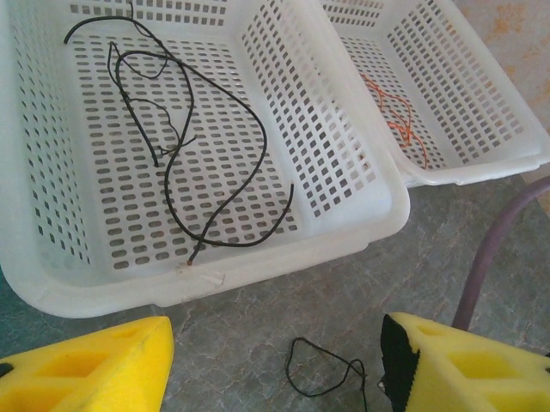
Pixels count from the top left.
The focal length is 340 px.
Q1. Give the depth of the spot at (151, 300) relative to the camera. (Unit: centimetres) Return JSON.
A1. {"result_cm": 16.6}

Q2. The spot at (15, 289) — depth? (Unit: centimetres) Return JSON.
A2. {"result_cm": 14.7}

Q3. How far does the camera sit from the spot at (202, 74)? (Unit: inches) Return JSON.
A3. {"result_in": 14.9}

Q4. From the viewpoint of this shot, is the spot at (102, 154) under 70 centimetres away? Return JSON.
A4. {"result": true}

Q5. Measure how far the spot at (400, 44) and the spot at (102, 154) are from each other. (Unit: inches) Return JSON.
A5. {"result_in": 18.5}

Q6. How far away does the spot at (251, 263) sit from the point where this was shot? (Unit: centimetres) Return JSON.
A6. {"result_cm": 19.3}

